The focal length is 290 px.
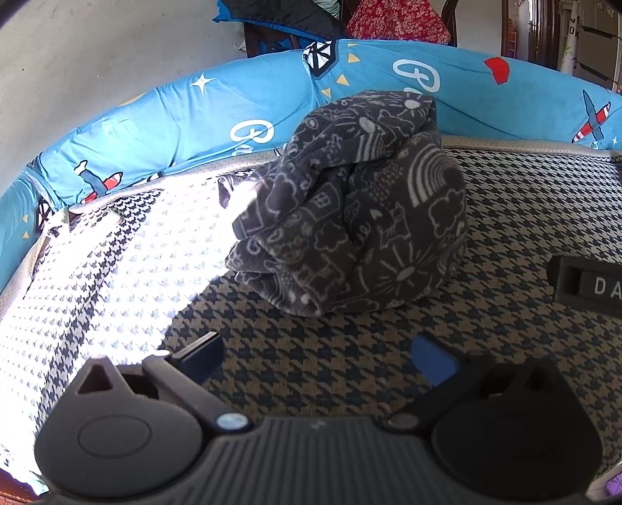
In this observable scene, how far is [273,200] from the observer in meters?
0.206

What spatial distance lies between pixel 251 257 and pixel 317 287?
0.228 feet

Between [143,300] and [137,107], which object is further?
[137,107]

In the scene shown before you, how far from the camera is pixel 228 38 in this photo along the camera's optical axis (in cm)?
111.6

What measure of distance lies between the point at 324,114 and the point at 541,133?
1.657 feet

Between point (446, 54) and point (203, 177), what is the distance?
1.578 ft

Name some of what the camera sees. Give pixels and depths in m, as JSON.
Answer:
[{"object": "crumpled grey garment", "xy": [358, 218], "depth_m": 0.258}]

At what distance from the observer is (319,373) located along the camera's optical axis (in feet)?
0.780

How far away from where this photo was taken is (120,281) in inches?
13.16

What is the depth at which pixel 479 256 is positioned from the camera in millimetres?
291

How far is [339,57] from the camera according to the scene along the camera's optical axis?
380 millimetres

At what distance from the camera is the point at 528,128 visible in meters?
0.409

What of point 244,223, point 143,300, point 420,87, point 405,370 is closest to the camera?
point 244,223

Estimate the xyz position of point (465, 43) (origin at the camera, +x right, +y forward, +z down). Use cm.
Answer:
(177.4, 234.8, -270.3)

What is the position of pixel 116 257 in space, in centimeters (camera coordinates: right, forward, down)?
(-30.9, 36.9, -1.7)

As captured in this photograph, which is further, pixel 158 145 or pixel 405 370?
pixel 158 145

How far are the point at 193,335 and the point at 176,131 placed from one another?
0.380 meters

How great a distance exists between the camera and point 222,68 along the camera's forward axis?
0.395 metres
